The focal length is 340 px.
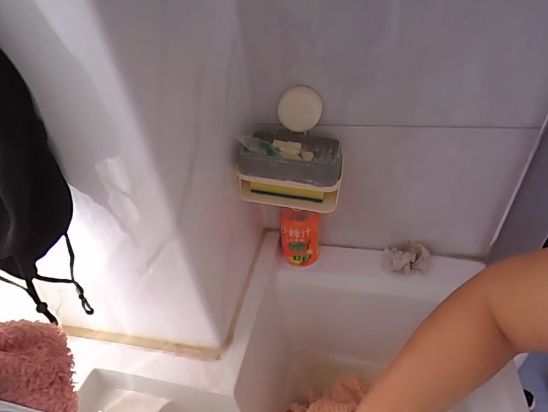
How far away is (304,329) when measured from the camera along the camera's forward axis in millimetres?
623

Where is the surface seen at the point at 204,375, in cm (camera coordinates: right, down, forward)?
(-8.5, 20.6, 41.3)

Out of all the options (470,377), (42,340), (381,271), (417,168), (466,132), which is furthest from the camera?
(381,271)

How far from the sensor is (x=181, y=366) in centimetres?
42.3

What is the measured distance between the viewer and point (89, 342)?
46.5 cm

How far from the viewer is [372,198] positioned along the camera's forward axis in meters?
0.514

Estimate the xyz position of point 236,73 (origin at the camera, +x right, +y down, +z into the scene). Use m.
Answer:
(-0.046, -0.163, 0.415)

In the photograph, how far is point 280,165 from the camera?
15.28 inches

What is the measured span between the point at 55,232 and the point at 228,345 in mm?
249

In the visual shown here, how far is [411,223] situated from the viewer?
52.0 centimetres

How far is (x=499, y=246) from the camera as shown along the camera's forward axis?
50.9cm

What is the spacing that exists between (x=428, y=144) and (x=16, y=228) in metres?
0.441

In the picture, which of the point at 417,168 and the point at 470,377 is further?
the point at 417,168

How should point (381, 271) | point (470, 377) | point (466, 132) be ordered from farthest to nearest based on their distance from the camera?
point (381, 271) > point (466, 132) > point (470, 377)

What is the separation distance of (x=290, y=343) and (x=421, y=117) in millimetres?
443

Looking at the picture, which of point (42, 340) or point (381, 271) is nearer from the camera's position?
point (42, 340)

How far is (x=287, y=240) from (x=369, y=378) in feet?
0.971

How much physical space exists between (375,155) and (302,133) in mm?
110

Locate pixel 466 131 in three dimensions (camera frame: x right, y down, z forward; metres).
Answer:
(0.232, -0.089, 0.409)

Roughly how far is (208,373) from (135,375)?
0.095 m

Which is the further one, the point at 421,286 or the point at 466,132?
the point at 421,286

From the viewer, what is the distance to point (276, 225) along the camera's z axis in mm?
589

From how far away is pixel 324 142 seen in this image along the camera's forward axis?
17.10 inches
